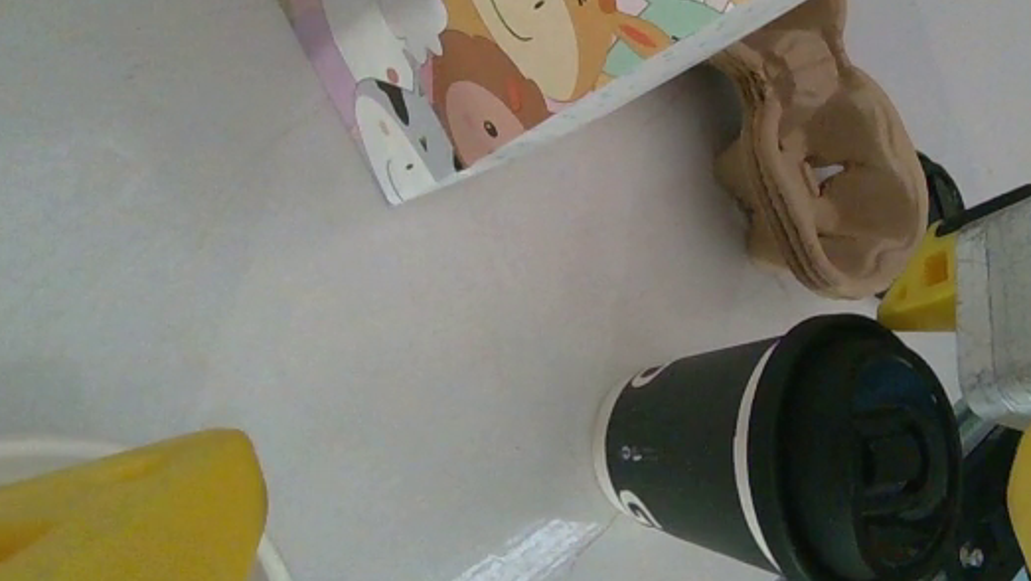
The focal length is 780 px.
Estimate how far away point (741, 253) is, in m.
0.39
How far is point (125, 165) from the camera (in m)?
0.24
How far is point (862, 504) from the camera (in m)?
0.22
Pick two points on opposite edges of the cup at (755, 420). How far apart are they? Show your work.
Actual span: about 11.7 cm
Edge pixels: (644, 371), (956, 511)
Span in pixels = sqrt((956 - 644)^2 + (511 - 371)^2) = 342 px
